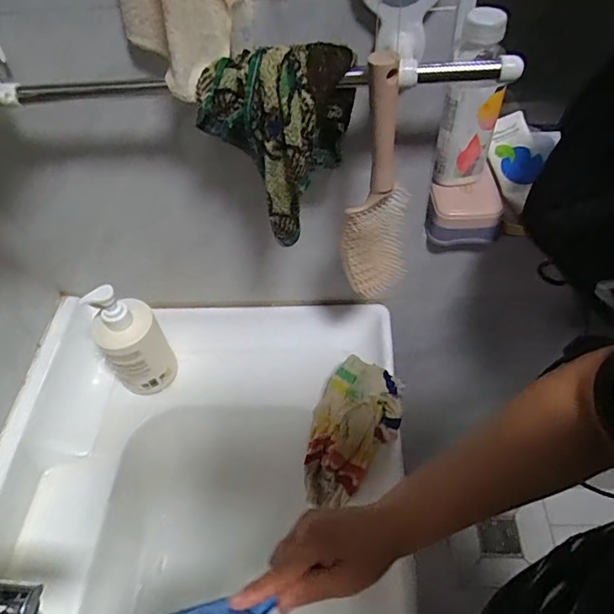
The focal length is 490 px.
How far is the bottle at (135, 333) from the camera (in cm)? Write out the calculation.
Opposite edges: (102, 284), (158, 392)
Real size parallel to the image plane ~ 15.4 cm
Apparent size = sqrt((158 - 102)**2 + (392 - 284)**2) = 122 px
Distance from the camera = focal length * real size / apparent size = 490 * 15.4 / 122 = 61.9 cm
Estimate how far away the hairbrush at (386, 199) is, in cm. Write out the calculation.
Opposite edges: (386, 51), (368, 298)
Real size parallel to the image plane ~ 23.5 cm
Apparent size = sqrt((386 - 368)**2 + (298 - 51)**2) = 248 px
Distance from the camera = focal length * real size / apparent size = 490 * 23.5 / 248 = 46.4 cm
